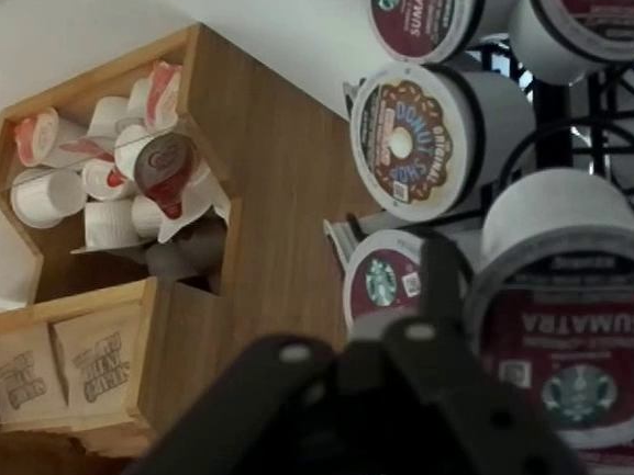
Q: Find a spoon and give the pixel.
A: no spoon visible
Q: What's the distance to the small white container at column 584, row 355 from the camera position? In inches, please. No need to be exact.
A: 6 in
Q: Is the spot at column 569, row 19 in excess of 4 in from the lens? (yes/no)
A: yes
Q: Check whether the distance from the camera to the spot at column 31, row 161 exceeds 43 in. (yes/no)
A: no
